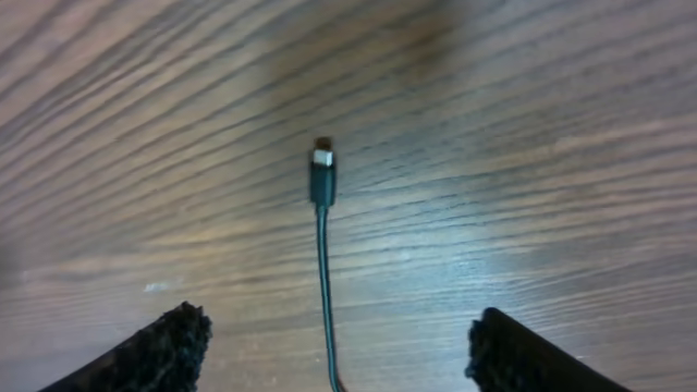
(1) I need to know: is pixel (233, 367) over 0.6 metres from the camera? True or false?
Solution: false
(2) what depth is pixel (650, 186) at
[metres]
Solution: 0.15 metres
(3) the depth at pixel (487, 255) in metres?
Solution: 0.18 metres
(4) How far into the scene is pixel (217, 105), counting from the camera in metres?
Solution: 0.16 metres
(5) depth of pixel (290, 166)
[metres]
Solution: 0.17 metres
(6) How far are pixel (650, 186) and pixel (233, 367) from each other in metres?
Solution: 0.27 metres
